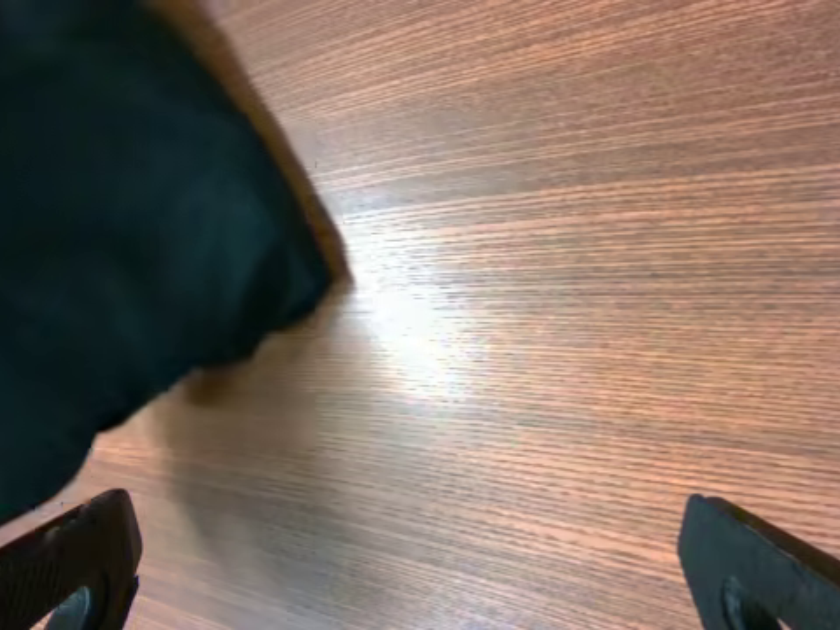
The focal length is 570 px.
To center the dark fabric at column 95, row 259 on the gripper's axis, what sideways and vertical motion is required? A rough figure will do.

left by 16 centimeters, then down by 2 centimeters

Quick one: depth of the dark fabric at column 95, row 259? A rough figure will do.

28 centimeters

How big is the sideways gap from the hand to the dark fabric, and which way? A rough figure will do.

left by 16 centimeters

